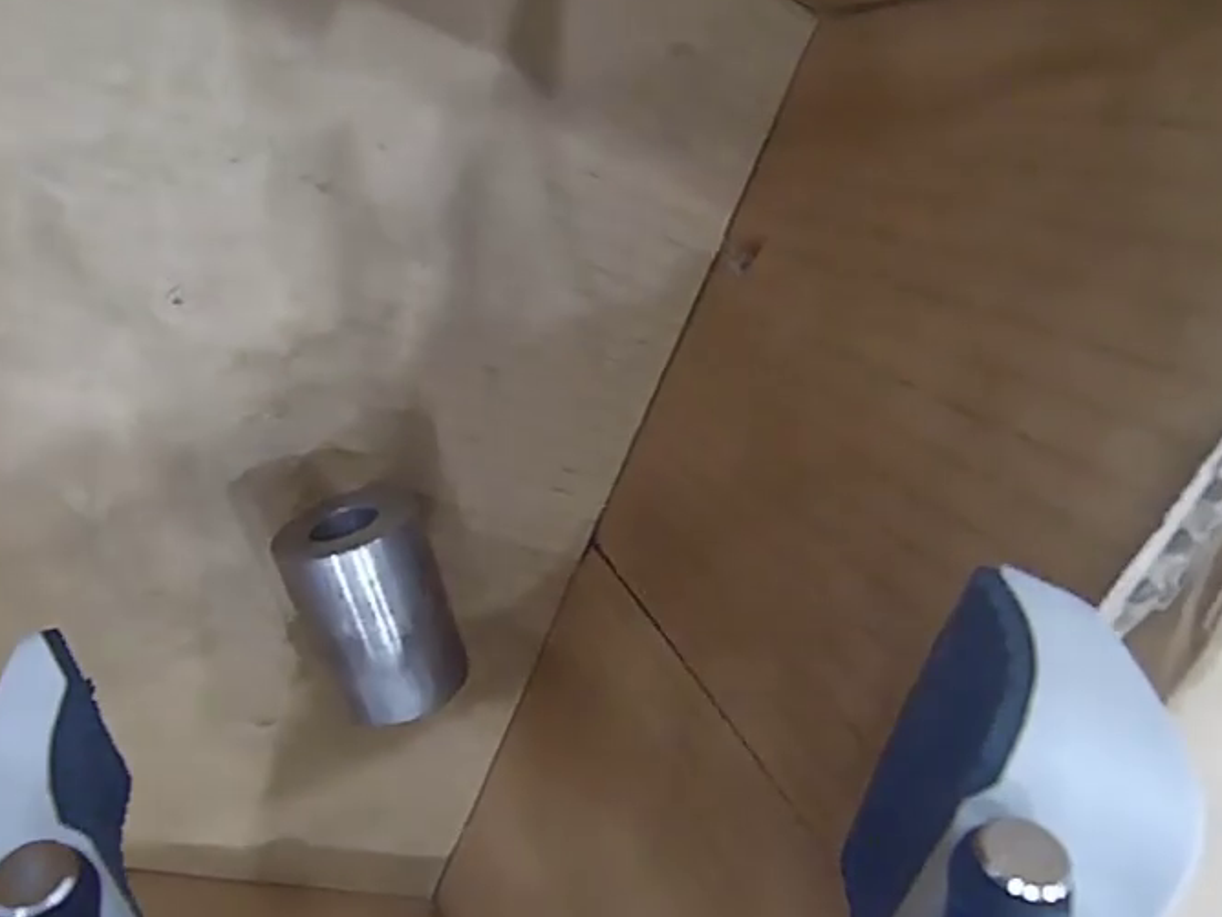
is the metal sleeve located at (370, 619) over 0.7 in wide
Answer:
Yes
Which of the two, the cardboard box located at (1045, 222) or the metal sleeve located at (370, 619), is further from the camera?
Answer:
The metal sleeve.
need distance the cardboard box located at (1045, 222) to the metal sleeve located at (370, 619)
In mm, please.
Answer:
I'd say 161 mm.
